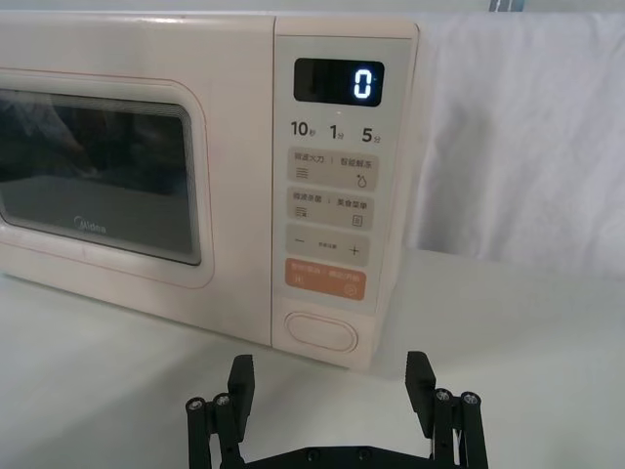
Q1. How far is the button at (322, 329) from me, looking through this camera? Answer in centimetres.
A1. Roughly 28.9 centimetres

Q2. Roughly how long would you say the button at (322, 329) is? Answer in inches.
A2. Roughly 2.3 inches

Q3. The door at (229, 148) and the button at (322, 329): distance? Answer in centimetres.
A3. Roughly 14.7 centimetres

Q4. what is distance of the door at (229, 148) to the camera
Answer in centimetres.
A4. Roughly 25.8 centimetres

